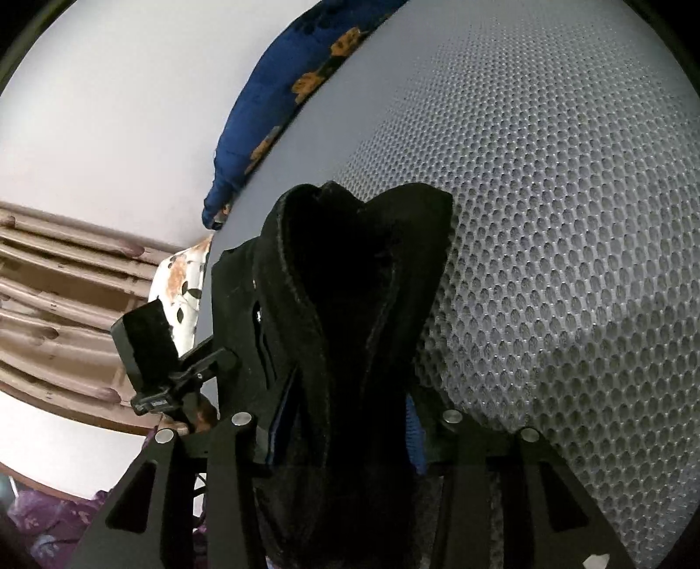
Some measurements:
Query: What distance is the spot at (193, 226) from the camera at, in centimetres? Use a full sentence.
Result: The distance from the camera to the spot at (193, 226) is 84.3 centimetres.
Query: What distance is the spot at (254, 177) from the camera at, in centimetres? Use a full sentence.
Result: The distance from the camera to the spot at (254, 177) is 42.0 centimetres.
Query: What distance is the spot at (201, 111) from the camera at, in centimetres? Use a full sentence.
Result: The distance from the camera to the spot at (201, 111) is 40.2 centimetres.
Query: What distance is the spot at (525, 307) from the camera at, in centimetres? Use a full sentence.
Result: The distance from the camera to the spot at (525, 307) is 7.2 centimetres.
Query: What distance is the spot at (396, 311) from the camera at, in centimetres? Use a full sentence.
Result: The distance from the camera to the spot at (396, 311) is 10.3 centimetres.
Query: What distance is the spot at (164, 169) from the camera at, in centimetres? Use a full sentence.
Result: The distance from the camera to the spot at (164, 169) is 55.3 centimetres.
